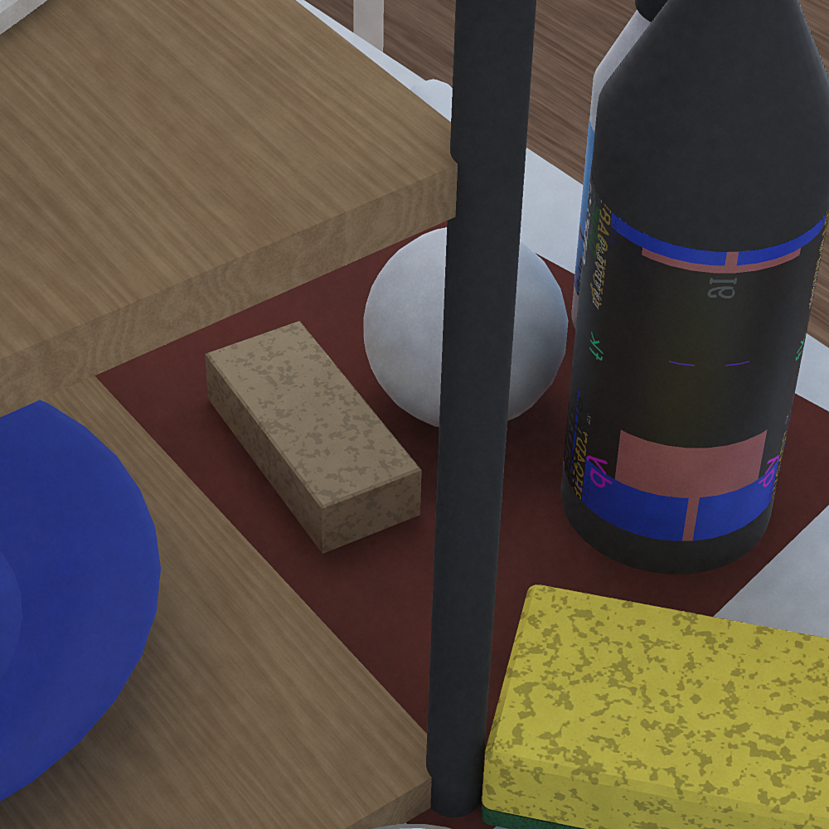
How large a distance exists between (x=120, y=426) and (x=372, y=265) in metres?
0.13

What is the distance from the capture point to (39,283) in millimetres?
404

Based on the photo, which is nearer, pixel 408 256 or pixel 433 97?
pixel 408 256

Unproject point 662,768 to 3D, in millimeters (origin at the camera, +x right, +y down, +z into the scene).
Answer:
(66, 94, 558)

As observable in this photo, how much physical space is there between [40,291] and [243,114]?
69 mm

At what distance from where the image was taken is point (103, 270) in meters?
0.41

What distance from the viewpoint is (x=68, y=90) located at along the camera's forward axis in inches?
17.78

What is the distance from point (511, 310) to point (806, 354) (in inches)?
11.45

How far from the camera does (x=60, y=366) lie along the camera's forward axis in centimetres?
39.8

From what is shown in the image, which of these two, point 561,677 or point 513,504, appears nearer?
point 561,677

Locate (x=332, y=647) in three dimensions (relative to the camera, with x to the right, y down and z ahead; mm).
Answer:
(-24, 68, 609)

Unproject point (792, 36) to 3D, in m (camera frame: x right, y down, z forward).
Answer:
(0.098, -0.098, 0.545)

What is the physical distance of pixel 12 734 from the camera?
1.863ft

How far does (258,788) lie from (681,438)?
0.521ft

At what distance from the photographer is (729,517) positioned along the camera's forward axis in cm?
63.9

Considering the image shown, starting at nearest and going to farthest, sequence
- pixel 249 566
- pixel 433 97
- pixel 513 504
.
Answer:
pixel 249 566, pixel 513 504, pixel 433 97

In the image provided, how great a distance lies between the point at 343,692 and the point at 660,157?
0.574ft

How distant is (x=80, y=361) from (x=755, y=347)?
0.25 metres

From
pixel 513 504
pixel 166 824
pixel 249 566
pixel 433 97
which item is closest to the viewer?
pixel 166 824

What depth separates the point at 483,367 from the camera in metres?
0.47

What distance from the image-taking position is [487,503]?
0.50 meters

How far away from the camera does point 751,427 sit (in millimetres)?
615
